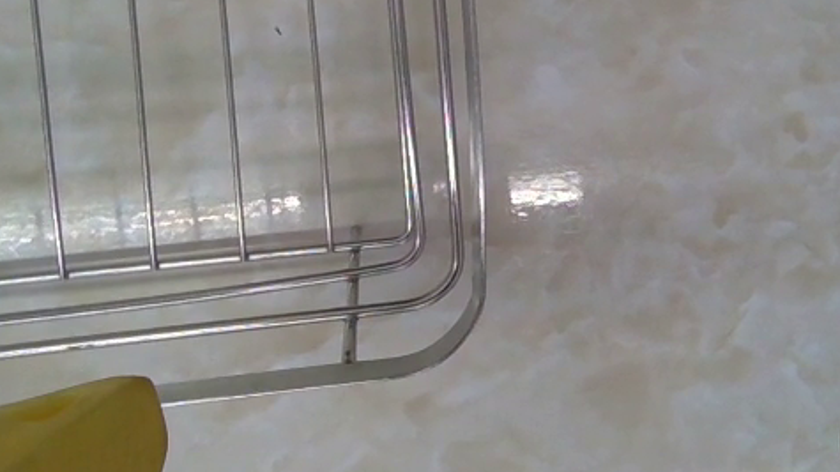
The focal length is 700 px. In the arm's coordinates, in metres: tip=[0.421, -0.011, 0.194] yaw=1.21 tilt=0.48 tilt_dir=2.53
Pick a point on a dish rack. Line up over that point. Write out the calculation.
Dish rack: pixel (211, 142)
Where the gripper would land: (440, 245)
Offset right in the image ≈ -0.086 m
Offset up in the image ≈ 0.041 m
Image right, in the arm's axes = (cos(yaw), sin(yaw)) = (cos(1.21), sin(1.21)) = (0.353, 0.936)
Image up, in the arm's axes = (-sin(yaw), cos(yaw)) = (-0.936, 0.353)
Move = offset right * image right + offset up * image up = -0.086 * (0.353, 0.936) + 0.041 * (-0.936, 0.353) = (-0.069, -0.066) m
Goal = tip + move = (0.421, -0.011) + (-0.069, -0.066) = (0.352, -0.077) m
Distance to move = sqrt((-0.069)^2 + (-0.066)^2) = 0.095 m
Lined up already (within 0.02 m)? 0.095 >= 0.02, so no
